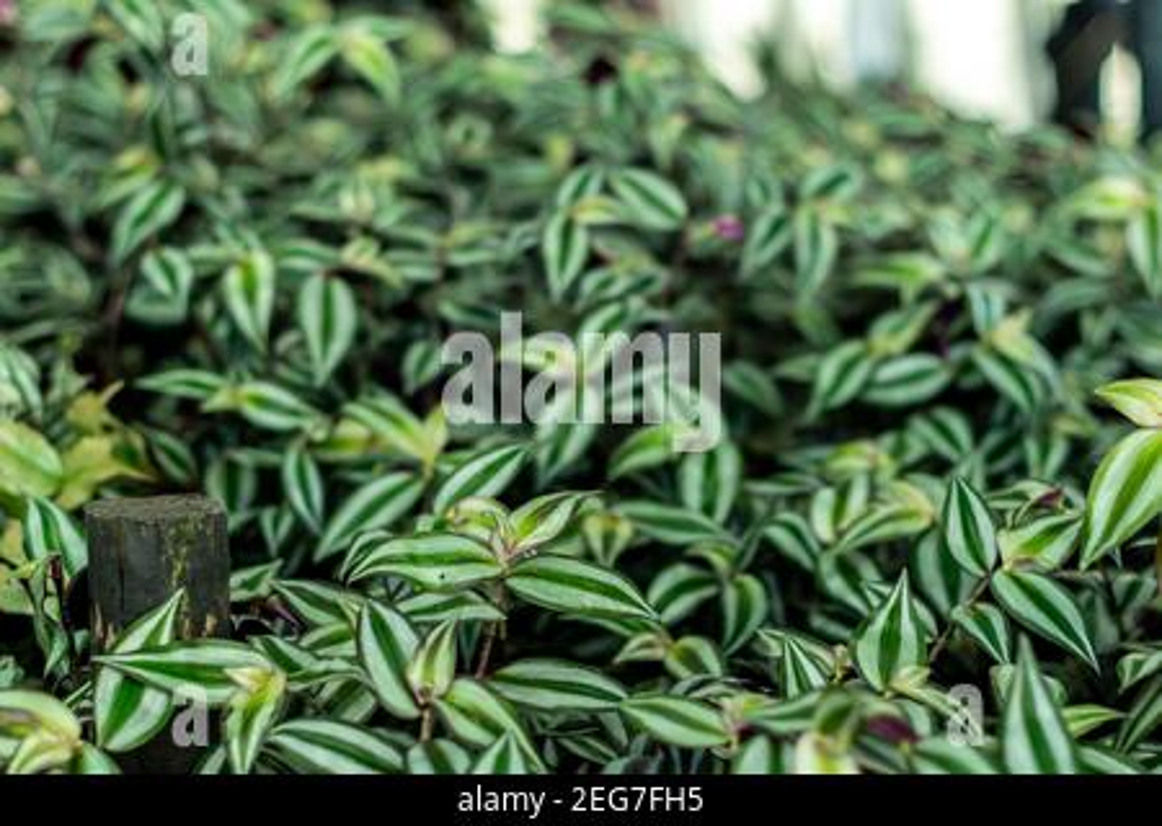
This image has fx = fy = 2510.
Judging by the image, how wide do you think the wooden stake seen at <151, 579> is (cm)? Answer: 4.7 cm
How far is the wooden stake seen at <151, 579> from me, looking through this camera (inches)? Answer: 33.5 in
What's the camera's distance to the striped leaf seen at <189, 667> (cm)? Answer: 81.6 cm
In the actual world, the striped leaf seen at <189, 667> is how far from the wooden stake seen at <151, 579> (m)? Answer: 0.047 m
